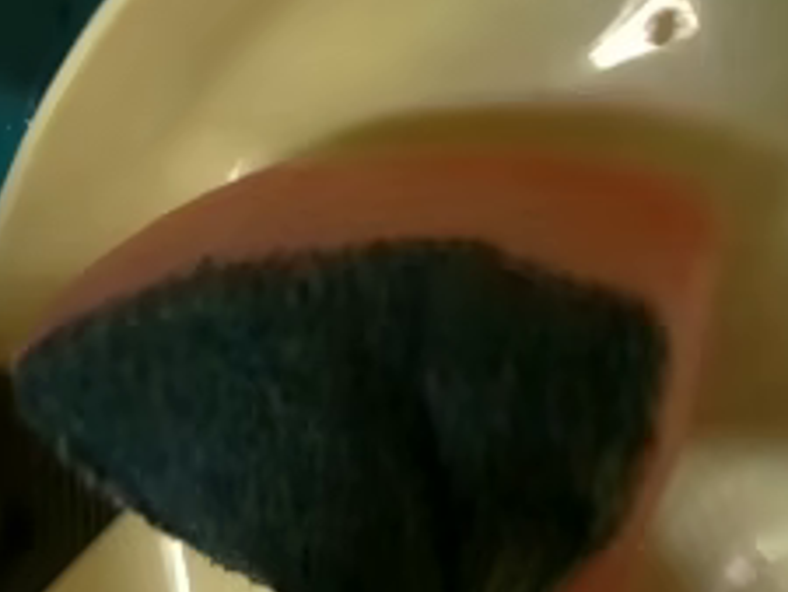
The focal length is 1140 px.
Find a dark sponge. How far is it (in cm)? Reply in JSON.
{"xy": [362, 411], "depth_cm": 8.2}
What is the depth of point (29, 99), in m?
0.17
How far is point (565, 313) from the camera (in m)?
0.09
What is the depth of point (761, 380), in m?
0.12
